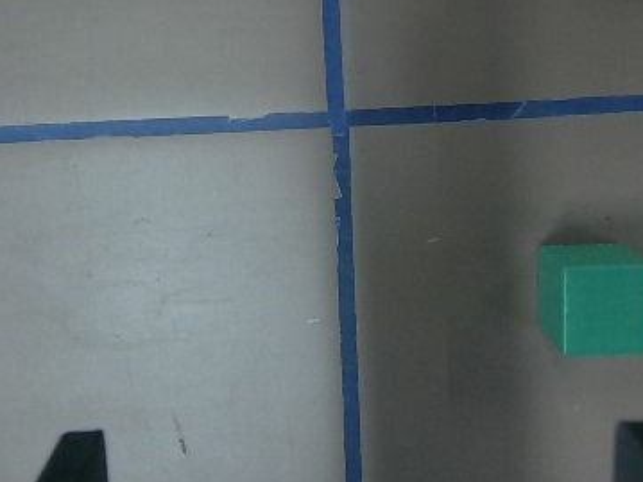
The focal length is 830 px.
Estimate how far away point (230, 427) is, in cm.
50.3
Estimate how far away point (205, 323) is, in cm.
49.6
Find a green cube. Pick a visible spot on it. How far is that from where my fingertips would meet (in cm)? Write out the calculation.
Where the fingertips would meet: pixel (353, 443), depth ≈ 16.0 cm
Green cube: pixel (597, 287), depth ≈ 44.2 cm
Ahead = object depth − fingertip depth = 44.2 − 16.0 = 28.2 cm
Right of the fingertips ≈ 15.1 cm
Down from the fingertips ≈ 1.9 cm
Total distance = √(ahead² + right² + down²) = √(28.2² + 15.1² + 1.9²) = 32.0 cm
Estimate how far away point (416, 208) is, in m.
0.485
